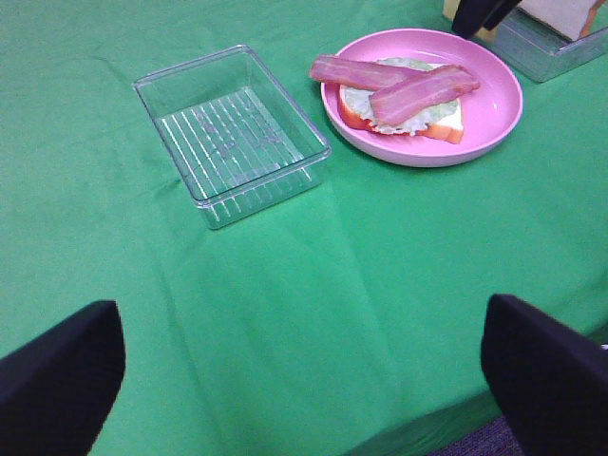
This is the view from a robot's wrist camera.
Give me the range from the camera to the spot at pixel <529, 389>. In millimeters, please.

101

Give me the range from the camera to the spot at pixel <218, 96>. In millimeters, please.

544

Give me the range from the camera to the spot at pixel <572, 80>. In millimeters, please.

552

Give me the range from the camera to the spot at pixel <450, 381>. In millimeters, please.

347

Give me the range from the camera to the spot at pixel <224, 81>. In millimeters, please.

536

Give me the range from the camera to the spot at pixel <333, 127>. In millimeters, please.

510

